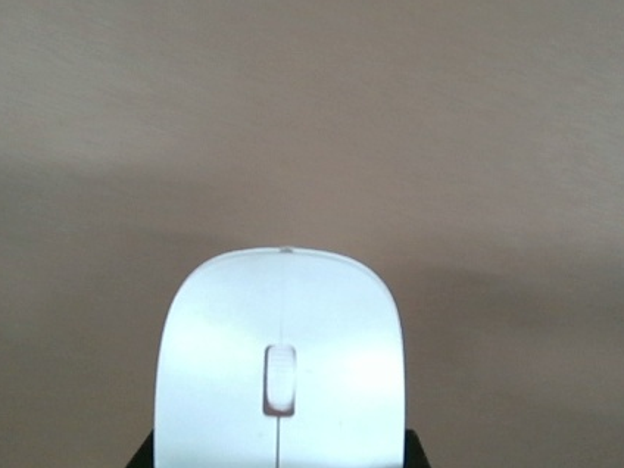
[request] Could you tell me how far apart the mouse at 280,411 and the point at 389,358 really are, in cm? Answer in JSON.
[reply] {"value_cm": 2.6}
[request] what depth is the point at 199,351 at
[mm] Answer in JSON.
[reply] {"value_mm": 121}
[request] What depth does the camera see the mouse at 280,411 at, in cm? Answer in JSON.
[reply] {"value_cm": 11.9}
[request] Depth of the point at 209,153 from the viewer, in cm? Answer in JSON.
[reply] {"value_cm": 21.1}
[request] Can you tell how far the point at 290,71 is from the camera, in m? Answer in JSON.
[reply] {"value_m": 0.206}
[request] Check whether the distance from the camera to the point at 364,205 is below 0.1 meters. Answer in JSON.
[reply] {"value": false}
